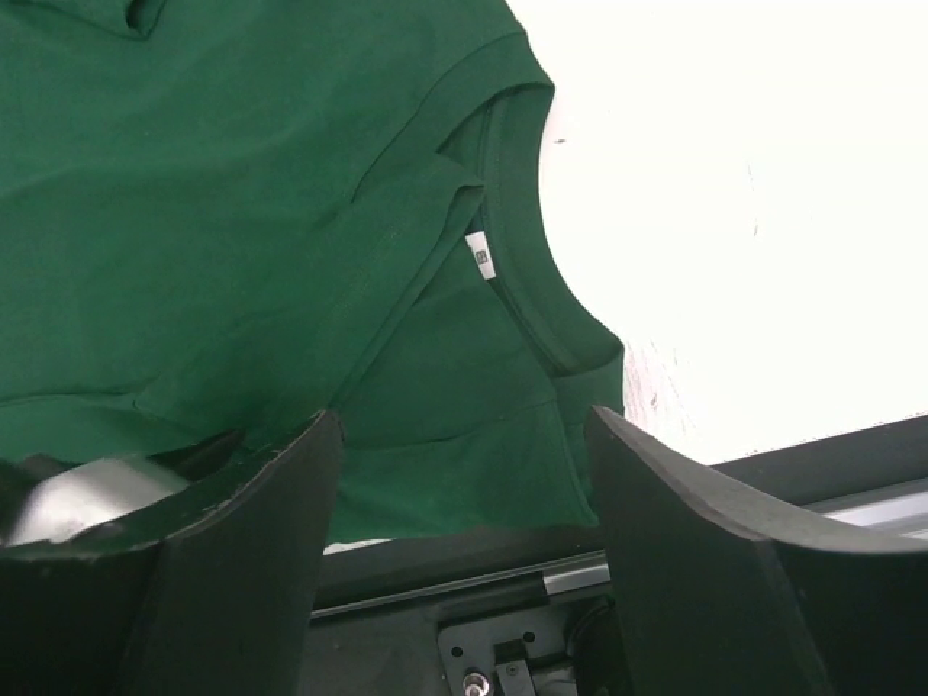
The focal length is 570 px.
What advance is still needed to bring the fingertips level with the small white label, in millimeters? Format: JSON Answer: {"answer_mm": 146}
What's the sideways correction so the jaws line up with the small white label, in millimeters? Format: JSON Count right as positive. Answer: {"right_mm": 8}
